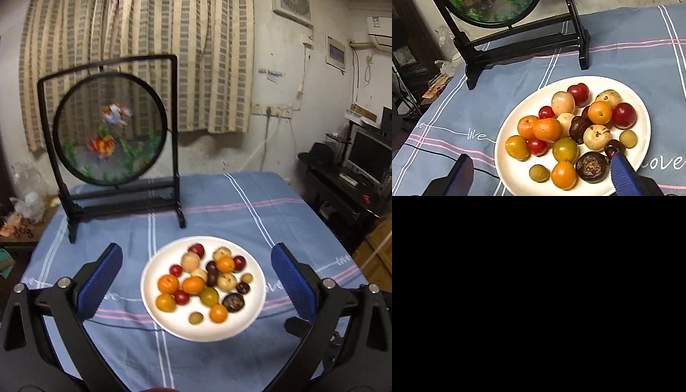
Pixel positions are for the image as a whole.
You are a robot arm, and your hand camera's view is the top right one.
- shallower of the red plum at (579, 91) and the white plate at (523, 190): white plate
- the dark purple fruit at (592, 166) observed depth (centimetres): 28
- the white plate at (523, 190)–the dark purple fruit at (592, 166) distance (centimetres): 11
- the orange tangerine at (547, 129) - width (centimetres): 4
